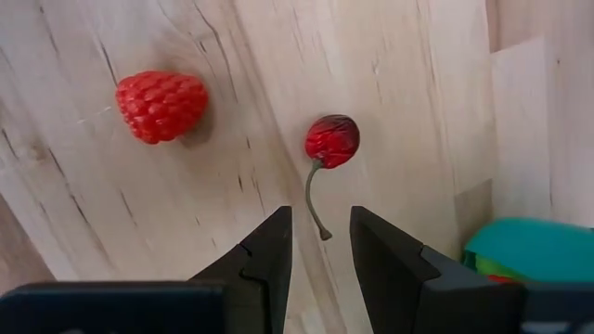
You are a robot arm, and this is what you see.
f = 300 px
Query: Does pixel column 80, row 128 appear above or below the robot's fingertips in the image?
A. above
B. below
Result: A
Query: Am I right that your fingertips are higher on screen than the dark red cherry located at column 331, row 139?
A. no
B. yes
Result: A
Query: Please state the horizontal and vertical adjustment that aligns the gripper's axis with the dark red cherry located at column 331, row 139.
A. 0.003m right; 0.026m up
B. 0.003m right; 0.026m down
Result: A
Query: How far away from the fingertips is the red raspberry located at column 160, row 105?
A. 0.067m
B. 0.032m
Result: A
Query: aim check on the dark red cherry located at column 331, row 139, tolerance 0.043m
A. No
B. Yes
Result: B
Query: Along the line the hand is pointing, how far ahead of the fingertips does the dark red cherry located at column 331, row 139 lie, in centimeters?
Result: 1.9cm
